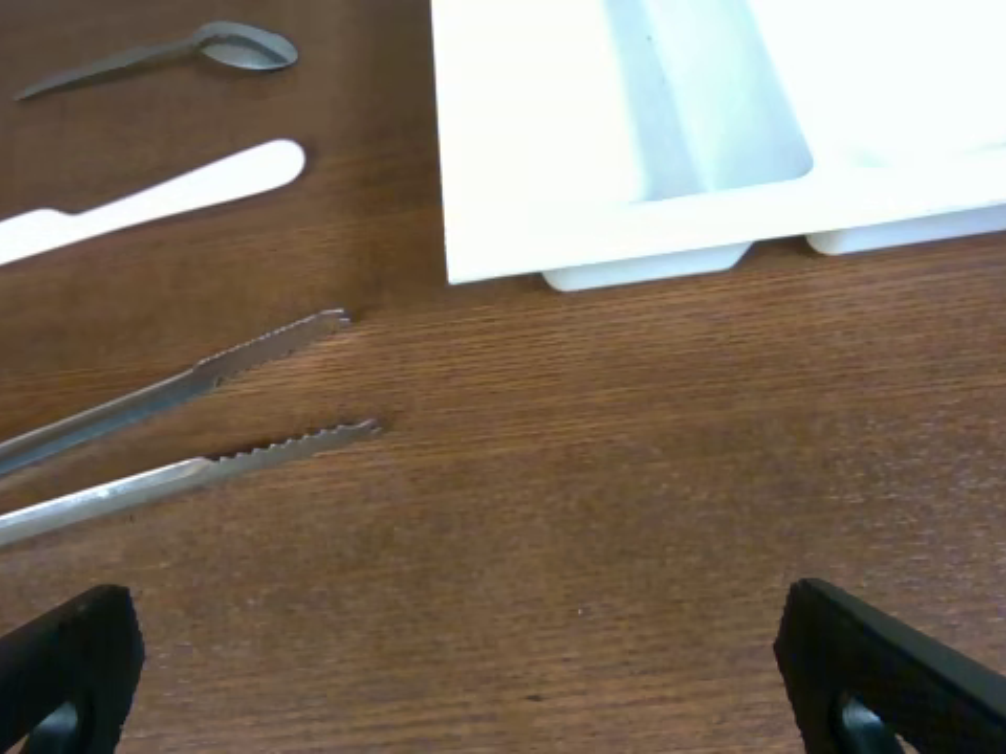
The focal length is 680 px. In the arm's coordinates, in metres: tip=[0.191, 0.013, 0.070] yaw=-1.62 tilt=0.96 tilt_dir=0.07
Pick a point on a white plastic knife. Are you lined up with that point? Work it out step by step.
White plastic knife: pixel (263, 168)
Going straight down, the gripper lands at: (514, 671)
Offset right in the picture ≈ -0.090 m
Offset up in the picture ≈ 0.175 m
Picture right, in the arm's axes = (cos(yaw), sin(yaw)) = (cos(-1.62), sin(-1.62)) = (-0.049, -0.999)
Picture up, in the arm's axes = (-sin(yaw), cos(yaw)) = (0.999, -0.049)
Move = offset right × picture right + offset up × picture up = -0.090 × (-0.049, -0.999) + 0.175 × (0.999, -0.049) = (0.179, 0.081) m
Target = tip + move = (0.191, 0.013) + (0.179, 0.081) = (0.370, 0.094) m
Length of the move = √(0.179² + 0.081²) = 0.196 m
Lined up (within 0.02 m)? 0.196 ≥ 0.02, so no
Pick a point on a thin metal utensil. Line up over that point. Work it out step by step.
Thin metal utensil: pixel (193, 472)
Going straight down, the gripper lands at: (514, 671)
Offset right in the picture ≈ -0.095 m
Offset up in the picture ≈ 0.055 m
Picture right, in the arm's axes = (cos(yaw), sin(yaw)) = (cos(-1.62), sin(-1.62)) = (-0.049, -0.999)
Picture up, in the arm's axes = (-sin(yaw), cos(yaw)) = (0.999, -0.049)
Move = offset right × picture right + offset up × picture up = -0.095 × (-0.049, -0.999) + 0.055 × (0.999, -0.049) = (0.060, 0.092) m
Target = tip + move = (0.191, 0.013) + (0.060, 0.092) = (0.251, 0.105) m
Length of the move = √(0.060² + 0.092²) = 0.110 m
Lined up already (within 0.02 m)? 0.110 ≥ 0.02, so no
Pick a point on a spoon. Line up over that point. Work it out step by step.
Spoon: pixel (248, 49)
Going straight down, the gripper lands at: (514, 671)
Offset right in the picture ≈ -0.107 m
Offset up in the picture ≈ 0.244 m
Picture right, in the arm's axes = (cos(yaw), sin(yaw)) = (cos(-1.62), sin(-1.62)) = (-0.049, -0.999)
Picture up, in the arm's axes = (-sin(yaw), cos(yaw)) = (0.999, -0.049)
Move = offset right × picture right + offset up × picture up = -0.107 × (-0.049, -0.999) + 0.244 × (0.999, -0.049) = (0.249, 0.095) m
Target = tip + move = (0.191, 0.013) + (0.249, 0.095) = (0.440, 0.108) m
Length of the move = √(0.249² + 0.095²) = 0.267 m
Lined up already (within 0.02 m)? 0.267 ≥ 0.02, so no
